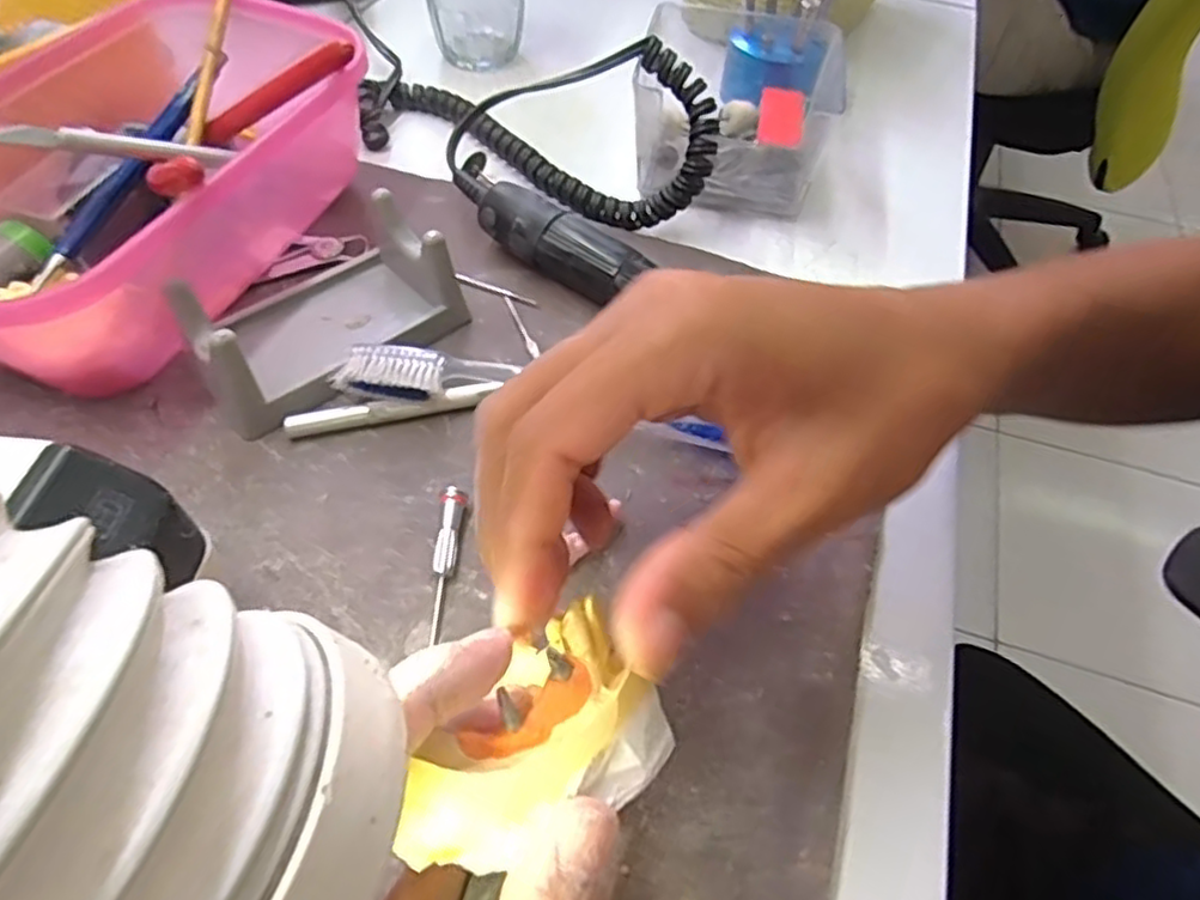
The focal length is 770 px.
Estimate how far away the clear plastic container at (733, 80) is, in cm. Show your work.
Endpoints: (739, 10), (739, 212)
Real size ≈ 10.5 cm
Size in the image = 212 − 10 = 202 px
Distance = focal length × real size / size in the image = 770 × 10.5 / 202 = 40.0 cm
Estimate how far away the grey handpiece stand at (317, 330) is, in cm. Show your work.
Endpoints: (195, 370), (450, 254)
Real size ≈ 10.6 cm
Size in the image = √((450 − 195)² + (370 − 254)²) = 280 px
Distance = focal length × real size / size in the image = 770 × 10.6 / 280 = 29.1 cm
